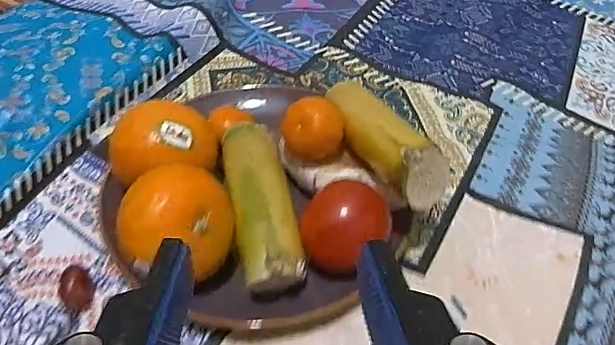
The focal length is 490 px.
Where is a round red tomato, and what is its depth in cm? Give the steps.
Pixel: (349, 213)
Edge pixels: (309, 258), (375, 191)
Apparent span = √((375 - 309)² + (258 - 191)²) = 94 px
Actual span ≈ 4.8 cm
Depth = focal length × actual span / apparent span = 490 × 4.8 / 94 = 25.0 cm
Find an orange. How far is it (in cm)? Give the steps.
Pixel: (182, 203)
Edge pixels: (118, 210), (233, 230)
Apparent span = √((233 - 118)² + (230 - 210)²) = 117 px
Actual span ≈ 6.0 cm
Depth = focal length × actual span / apparent span = 490 × 6.0 / 117 = 25.1 cm
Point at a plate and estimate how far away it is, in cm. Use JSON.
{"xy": [221, 298], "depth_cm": 24.8}
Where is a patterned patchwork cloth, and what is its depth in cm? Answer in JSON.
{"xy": [542, 81], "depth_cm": 38.7}
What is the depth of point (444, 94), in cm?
39.0
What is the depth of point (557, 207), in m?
0.289
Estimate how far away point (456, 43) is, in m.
0.425
